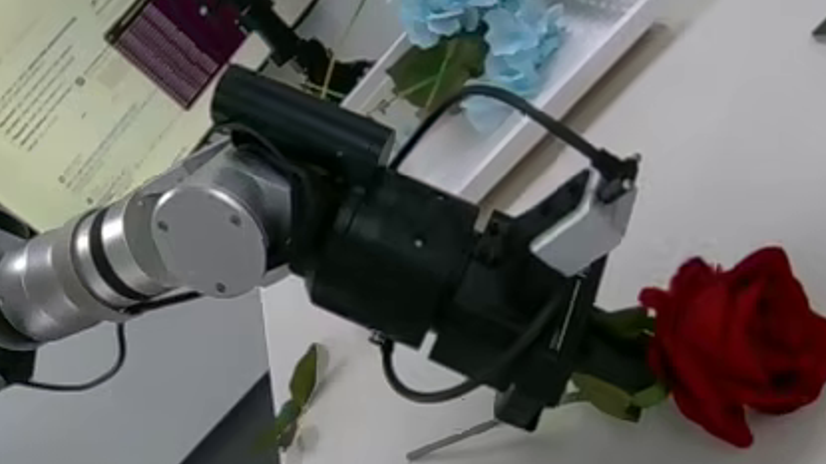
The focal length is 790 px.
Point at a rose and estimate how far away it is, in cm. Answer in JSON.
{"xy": [739, 343], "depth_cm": 35.7}
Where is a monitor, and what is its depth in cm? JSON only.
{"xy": [68, 44], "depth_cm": 198.1}
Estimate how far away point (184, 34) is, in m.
2.12
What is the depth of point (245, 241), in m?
0.39
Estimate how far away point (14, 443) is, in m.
2.87
